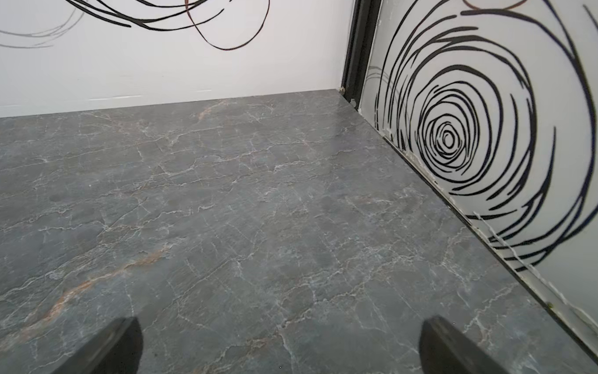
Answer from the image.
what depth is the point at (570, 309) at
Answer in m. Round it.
The point at (570, 309) sits about 0.28 m away.
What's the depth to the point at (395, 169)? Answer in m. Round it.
About 0.35 m.
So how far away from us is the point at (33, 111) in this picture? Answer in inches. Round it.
16 in, roughly.
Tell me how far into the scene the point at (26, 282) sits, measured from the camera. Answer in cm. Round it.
Somewhere near 21 cm.
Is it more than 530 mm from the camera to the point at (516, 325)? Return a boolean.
False
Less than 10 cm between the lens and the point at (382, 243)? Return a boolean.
False
